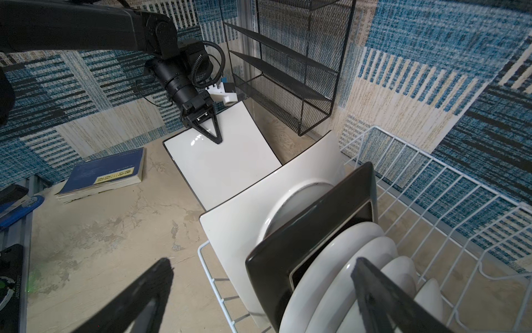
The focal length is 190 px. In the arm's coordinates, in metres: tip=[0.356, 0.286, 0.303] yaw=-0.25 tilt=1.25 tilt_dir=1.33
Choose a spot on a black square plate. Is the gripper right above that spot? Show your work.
Black square plate: pixel (302, 250)
Where the gripper would land: below the image
Offset right in the image ≈ 0.040 m
Offset up in the image ≈ 0.045 m
Image right, in the arm's axes = (cos(yaw), sin(yaw)) = (cos(-0.25), sin(-0.25)) = (0.969, -0.247)
Image up, in the arm's axes = (-sin(yaw), cos(yaw)) = (0.247, 0.969)
Move = offset right · image right + offset up · image up = 0.040 · (0.969, -0.247) + 0.045 · (0.247, 0.969) = (0.050, 0.034) m
Goal = tip + move = (0.356, 0.286) + (0.050, 0.034) = (0.406, 0.320) m
Length of the move = √(0.050² + 0.034²) = 0.060 m
Lined up (within 0.02 m)? 0.060 ≥ 0.02, so no
